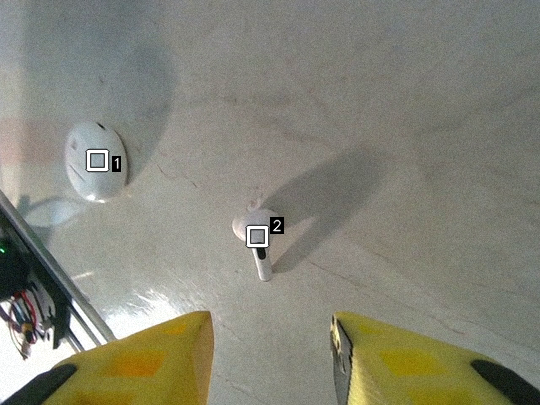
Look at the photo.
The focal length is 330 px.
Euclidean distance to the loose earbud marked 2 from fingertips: 47 millimeters
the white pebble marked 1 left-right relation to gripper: left
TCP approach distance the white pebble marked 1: 111 millimeters
